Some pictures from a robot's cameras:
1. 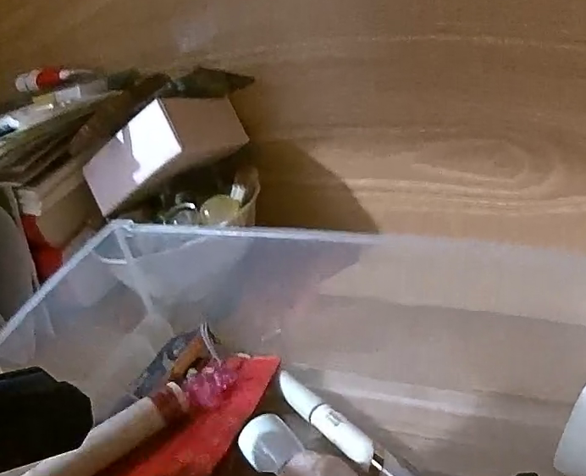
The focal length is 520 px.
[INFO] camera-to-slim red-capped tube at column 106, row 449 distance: 18.5cm
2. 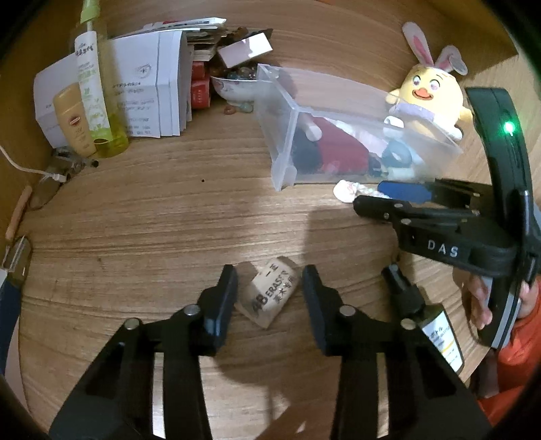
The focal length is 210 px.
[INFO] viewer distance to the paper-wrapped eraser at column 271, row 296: 12.1cm
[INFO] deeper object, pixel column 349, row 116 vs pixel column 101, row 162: pixel column 101, row 162
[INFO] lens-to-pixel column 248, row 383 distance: 8.9cm
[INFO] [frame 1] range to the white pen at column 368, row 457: 17.9cm
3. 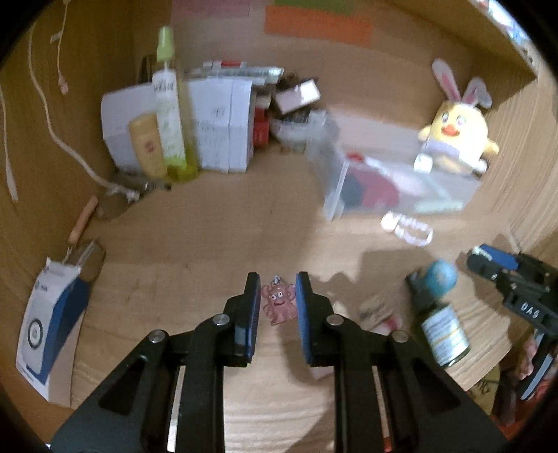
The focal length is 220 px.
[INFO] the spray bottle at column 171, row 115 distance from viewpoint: 21.2cm
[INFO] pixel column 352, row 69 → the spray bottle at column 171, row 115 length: 35.3cm
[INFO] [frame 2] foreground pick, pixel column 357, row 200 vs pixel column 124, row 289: pixel column 124, row 289
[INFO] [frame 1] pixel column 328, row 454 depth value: 17.6cm
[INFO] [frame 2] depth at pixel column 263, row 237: 15.1cm
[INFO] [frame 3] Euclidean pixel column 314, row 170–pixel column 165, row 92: 23.2cm
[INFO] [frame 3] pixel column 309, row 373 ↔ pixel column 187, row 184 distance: 27.0cm
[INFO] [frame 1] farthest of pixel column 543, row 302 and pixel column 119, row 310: pixel column 119, row 310
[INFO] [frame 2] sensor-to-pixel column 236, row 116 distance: 26.6cm
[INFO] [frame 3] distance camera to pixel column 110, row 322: 13.7cm
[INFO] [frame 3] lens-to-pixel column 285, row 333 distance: 15.3cm
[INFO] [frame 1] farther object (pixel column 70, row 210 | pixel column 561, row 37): pixel column 70, row 210
